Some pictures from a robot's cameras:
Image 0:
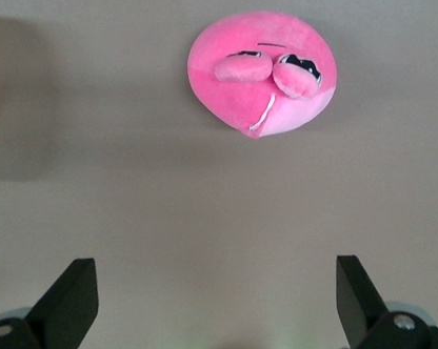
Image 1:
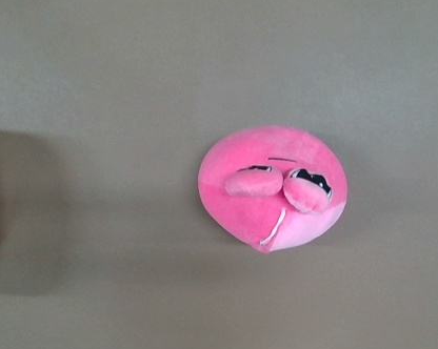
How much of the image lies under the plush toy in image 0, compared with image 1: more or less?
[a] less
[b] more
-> b
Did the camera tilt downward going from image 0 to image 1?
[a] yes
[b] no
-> b
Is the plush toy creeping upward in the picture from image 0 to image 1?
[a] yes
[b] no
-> b
